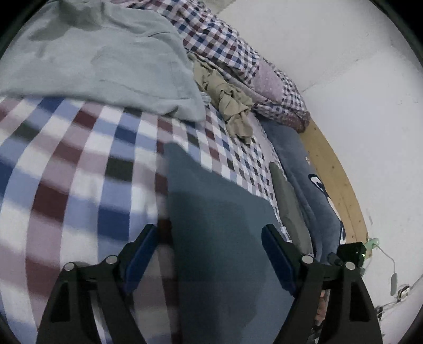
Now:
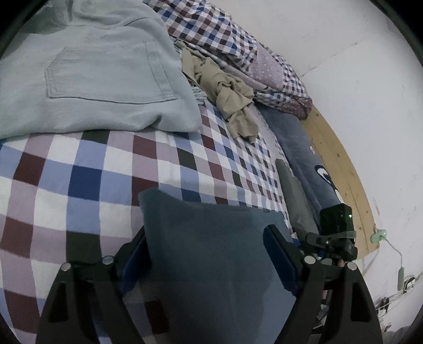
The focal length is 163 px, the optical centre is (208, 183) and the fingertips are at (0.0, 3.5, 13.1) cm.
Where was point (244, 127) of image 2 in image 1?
[240, 128]
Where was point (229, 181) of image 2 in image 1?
[223, 163]
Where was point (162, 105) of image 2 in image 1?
[178, 100]
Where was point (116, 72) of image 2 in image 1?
[145, 73]
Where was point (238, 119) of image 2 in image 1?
[236, 122]
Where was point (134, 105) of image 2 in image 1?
[158, 98]
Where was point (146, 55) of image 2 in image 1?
[167, 64]
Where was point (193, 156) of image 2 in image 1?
[197, 139]
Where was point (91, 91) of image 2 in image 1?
[129, 83]
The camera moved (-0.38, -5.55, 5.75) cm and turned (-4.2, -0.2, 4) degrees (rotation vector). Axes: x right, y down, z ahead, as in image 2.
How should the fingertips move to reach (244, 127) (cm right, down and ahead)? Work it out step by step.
Match in image 1: (240, 128)
Lens distortion: small
Corrected for the turn = (240, 128) rotated by (4.2, 0.2, -4) degrees = (237, 112)
Disparity in y = 112 − 127 = -15 px
Pixels from centre = 112 − 183 = -71 px
Depth = (focal length × move down − pixels from centre × move ahead) / disparity = (163 × (-5.55) − (-71) × 5.75) / (-15) = (-904.65 − (-408.25)) / (-15) = -496.4 / (-15) = 33.1 cm
Right of the camera ≈ 7.9 cm
Down from the camera ≈ -12.1 cm
Offset = (right, down, depth) − fingertips = (7.9, -12.1, 33.1) − (0.0, 3.5, 13.1) = (7.9, -15.6, 20.0) cm
If I closed now, would that point be between the fingertips? no
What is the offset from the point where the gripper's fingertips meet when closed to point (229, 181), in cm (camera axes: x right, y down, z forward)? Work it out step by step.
Match in image 1: (223, 163)
Lens distortion: small
Corrected for the turn = (223, 163) rotated by (4.2, 0.2, -4) degrees = (222, 150)
Disparity in y = 150 − 181 = -31 px
Pixels from centre = 150 − 183 = -33 px
Depth = (focal length × move down − pixels from centre × move ahead) / disparity = (163 × (-5.55) − (-33) × 5.75) / (-31) = (-904.65 − (-189.75)) / (-31) = -714.9 / (-31) = 23.1 cm
Right of the camera = (x − centre x) × depth / focal length = (229 − 208) × 23.1 / 163 = 3.0 cm
Down from the camera = (y − centre y) × depth / focal length = (181 − 183) × 23.1 / 163 = -0.3 cm
Offset = (right, down, depth) − fingertips = (3.0, -0.3, 23.1) − (0.0, 3.5, 13.1) = (3.0, -3.8, 10.0) cm
If I closed now, would that point be between the fingertips? no
